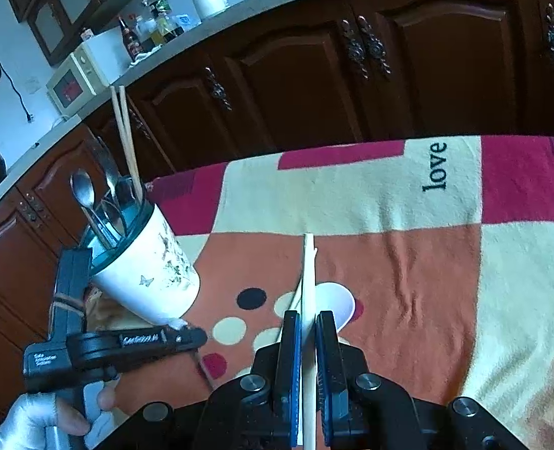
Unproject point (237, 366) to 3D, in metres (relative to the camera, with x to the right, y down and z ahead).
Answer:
(-0.038, 0.128, 0.264)

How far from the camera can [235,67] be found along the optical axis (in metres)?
0.746

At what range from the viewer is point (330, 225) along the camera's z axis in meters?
0.342

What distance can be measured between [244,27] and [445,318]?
29.10 inches

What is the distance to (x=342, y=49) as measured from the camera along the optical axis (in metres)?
0.610

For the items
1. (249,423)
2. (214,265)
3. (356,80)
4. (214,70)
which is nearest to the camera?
(249,423)

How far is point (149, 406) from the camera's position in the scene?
0.224ft

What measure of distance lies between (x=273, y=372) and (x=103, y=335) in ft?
0.517

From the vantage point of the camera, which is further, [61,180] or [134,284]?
[61,180]

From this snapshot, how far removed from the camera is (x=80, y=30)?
1138 millimetres

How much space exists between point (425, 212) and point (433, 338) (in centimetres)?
12.9

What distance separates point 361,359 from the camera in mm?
91

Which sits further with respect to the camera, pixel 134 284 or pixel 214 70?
pixel 214 70

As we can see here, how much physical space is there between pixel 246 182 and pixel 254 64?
46.0 cm

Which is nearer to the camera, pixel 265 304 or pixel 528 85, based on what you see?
pixel 265 304

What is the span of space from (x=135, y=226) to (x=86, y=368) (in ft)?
0.498

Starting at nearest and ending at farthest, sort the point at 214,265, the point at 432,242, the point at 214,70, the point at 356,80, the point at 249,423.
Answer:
the point at 249,423 < the point at 432,242 < the point at 214,265 < the point at 356,80 < the point at 214,70

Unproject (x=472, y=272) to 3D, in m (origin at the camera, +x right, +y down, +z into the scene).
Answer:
(0.167, 0.039, 0.228)

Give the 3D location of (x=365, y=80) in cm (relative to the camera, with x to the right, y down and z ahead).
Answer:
(19.6, -33.5, 64.3)

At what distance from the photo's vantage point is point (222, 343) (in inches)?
11.48

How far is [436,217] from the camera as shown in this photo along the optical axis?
0.903 ft

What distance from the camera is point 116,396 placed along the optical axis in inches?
11.37

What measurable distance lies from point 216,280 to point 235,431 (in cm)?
31.2
